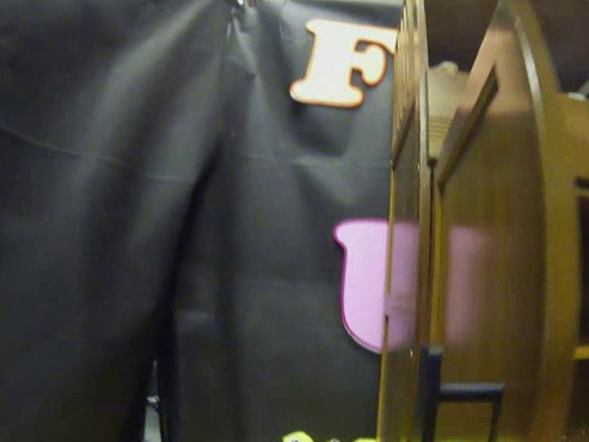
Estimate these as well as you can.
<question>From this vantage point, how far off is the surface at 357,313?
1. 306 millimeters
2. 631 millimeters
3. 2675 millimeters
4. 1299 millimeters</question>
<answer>2</answer>
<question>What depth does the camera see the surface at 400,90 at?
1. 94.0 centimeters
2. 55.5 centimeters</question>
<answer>2</answer>
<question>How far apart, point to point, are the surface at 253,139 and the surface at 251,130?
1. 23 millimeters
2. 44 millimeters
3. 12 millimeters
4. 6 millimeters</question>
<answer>1</answer>
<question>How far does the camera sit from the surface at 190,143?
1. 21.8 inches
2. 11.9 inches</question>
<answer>1</answer>
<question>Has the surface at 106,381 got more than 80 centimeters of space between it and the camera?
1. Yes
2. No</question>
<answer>2</answer>
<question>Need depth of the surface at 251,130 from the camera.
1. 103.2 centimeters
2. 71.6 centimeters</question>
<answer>2</answer>
